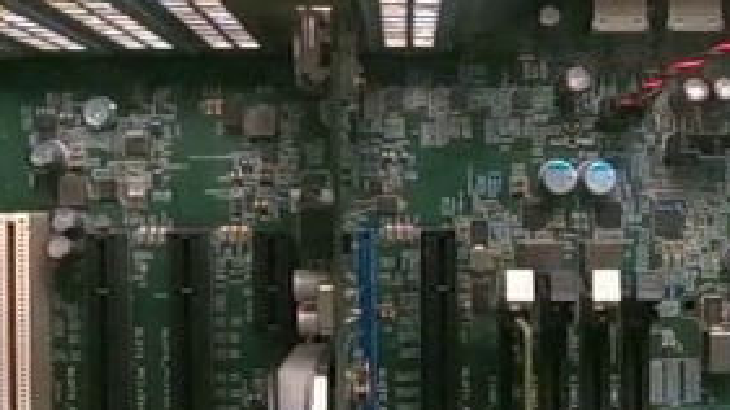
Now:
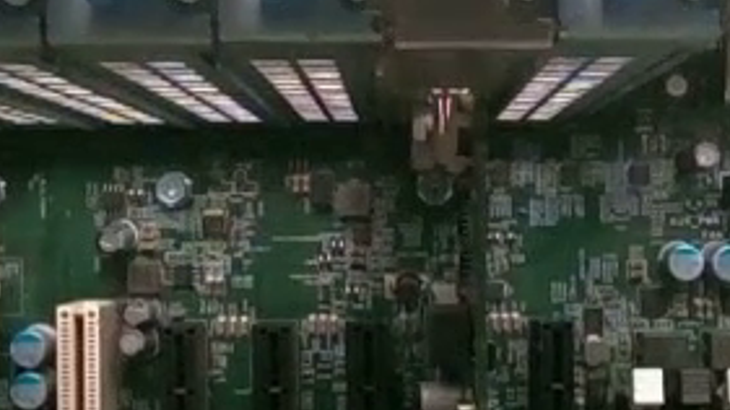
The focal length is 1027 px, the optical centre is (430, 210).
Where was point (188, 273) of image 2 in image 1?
[112, 188]
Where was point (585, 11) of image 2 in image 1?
out of view
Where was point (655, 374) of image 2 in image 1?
[526, 275]
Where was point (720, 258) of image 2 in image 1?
[592, 173]
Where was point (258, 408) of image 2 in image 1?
[174, 309]
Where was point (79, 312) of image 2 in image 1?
[10, 219]
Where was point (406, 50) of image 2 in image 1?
out of view
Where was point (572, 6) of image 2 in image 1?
out of view
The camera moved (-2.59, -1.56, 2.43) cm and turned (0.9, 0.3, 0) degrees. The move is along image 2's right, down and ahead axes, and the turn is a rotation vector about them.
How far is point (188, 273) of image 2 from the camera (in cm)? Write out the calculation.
Same point in image 1: (112, 188)
Lens distortion: small
With the camera's turn undone = (112, 188) rotated by (-0.9, -0.3, 0) degrees = (106, 204)
Parallax in x = 106 - 188 = -82 px
Pixels from centre = 106 - 430 = -324 px
Depth = (focal length * move right - pixels from centre * move ahead) / parallax = (1027 * (-2.59) - (-324) * 2.43) / (-82) = (-2659.93 - (-787.32)) / (-82) = -1872.61 / (-82) = 22.8 cm
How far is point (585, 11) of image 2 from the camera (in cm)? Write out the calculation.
Same point in image 1: out of view, so can't triangulate
Estimated depth ≈ 12.3 cm
